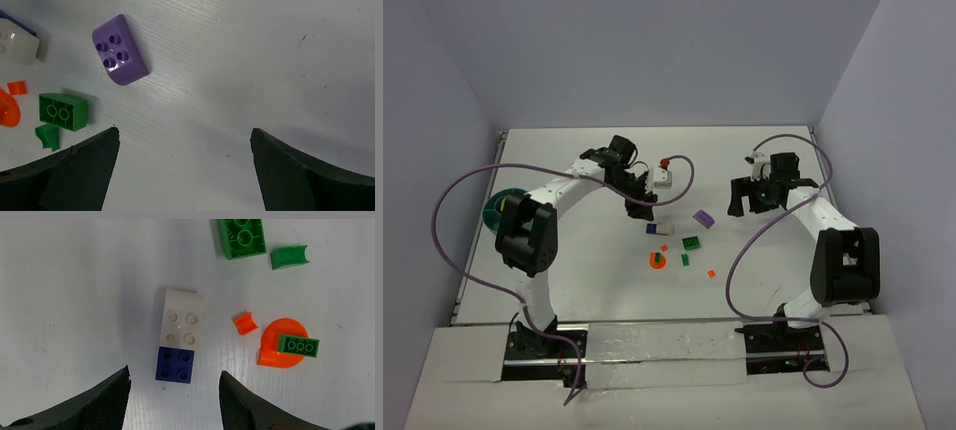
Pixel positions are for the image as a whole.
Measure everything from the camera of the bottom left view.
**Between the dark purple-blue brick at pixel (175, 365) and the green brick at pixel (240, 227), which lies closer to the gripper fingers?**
The dark purple-blue brick.

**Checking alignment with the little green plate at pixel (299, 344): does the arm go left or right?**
Right.

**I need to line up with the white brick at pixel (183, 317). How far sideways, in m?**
0.005 m to the right.

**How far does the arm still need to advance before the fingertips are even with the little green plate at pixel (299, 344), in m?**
Approximately 0.061 m.

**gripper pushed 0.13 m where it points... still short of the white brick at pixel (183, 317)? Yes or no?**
No.

